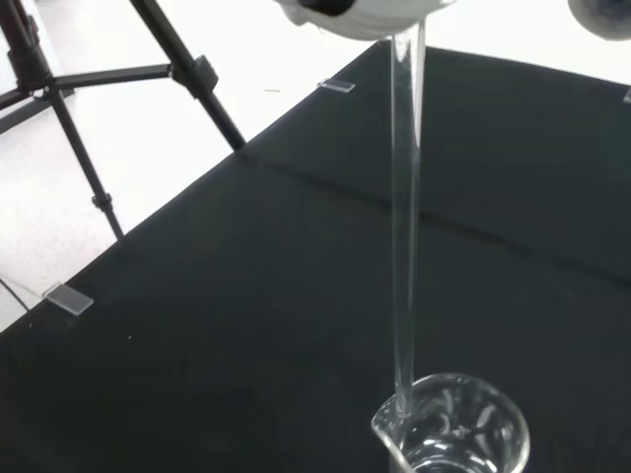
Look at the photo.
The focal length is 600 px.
**Question:** Looking at this photo, what's the depth of point (x=85, y=256) (m)? Reply in plain English.
**Answer:** Point (x=85, y=256) has a depth from the camera of 1.6 m.

**Question:** Say how far point (x=253, y=128) is from point (x=354, y=345). In m, please. Reply in plain English.
**Answer:** The 3D distance between point (x=253, y=128) and point (x=354, y=345) comes to 1.6 m.

**Question:** What's the depth of point (x=38, y=274) in this frame (m)? Reply in plain English.
**Answer:** The camera is separated from point (x=38, y=274) by 1.6 m.

**Question:** Which is the far one, point (x=253, y=128) or point (x=354, y=345)? Reply in plain English.
**Answer:** Comparing point (x=354, y=345) and point (x=253, y=128), the more distant object is point (x=253, y=128).

**Question:** Let me know the depth of point (x=285, y=151). In m, please. Reply in plain English.
**Answer:** The camera depth at point (x=285, y=151) is 0.7 m.

